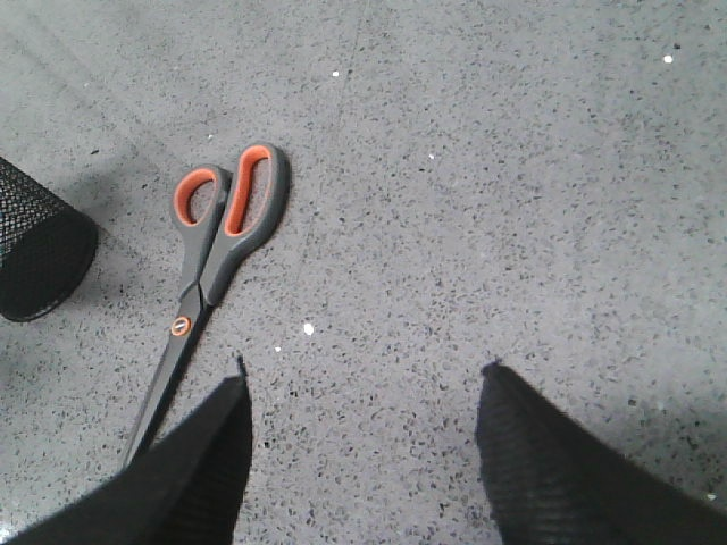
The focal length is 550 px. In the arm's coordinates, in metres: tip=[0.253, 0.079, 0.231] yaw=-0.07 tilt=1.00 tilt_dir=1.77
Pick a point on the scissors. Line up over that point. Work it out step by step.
Scissors: pixel (218, 244)
Where the gripper would land: (497, 503)
Error right in the image ≈ -0.127 m
Error up in the image ≈ 0.141 m
Image right, in the arm's axes = (cos(yaw), sin(yaw)) = (cos(-0.07), sin(-0.07)) = (0.998, -0.070)
Image up, in the arm's axes = (-sin(yaw), cos(yaw)) = (0.070, 0.998)
Move = error right · image right + error up · image up = -0.127 · (0.998, -0.070) + 0.141 · (0.070, 0.998) = (-0.117, 0.150) m
New position = tip + move = (0.253, 0.079) + (-0.117, 0.150) = (0.136, 0.229) m
Distance to move = √((-0.117)² + 0.150²) = 0.190 m
Already lined up (within 0.02 m)? 0.190 ≥ 0.02, so no
